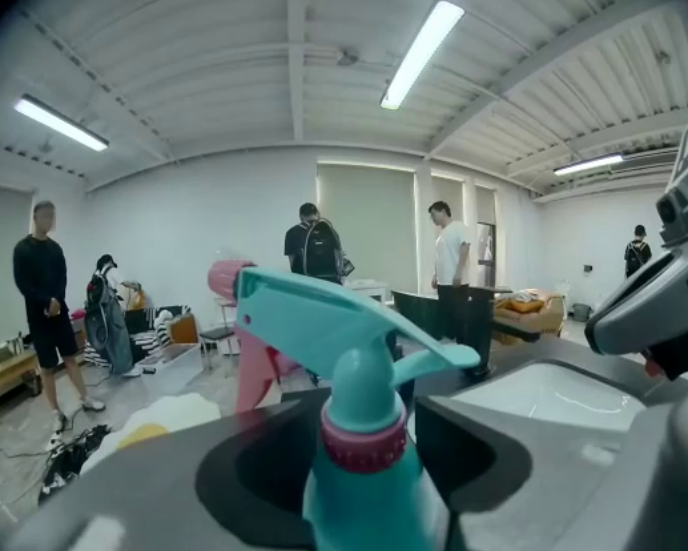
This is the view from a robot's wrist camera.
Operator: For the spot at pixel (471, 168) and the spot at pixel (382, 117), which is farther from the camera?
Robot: the spot at pixel (471, 168)
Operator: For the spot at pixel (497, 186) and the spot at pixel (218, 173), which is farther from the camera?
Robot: the spot at pixel (497, 186)
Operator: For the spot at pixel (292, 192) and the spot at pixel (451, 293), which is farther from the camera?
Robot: the spot at pixel (292, 192)
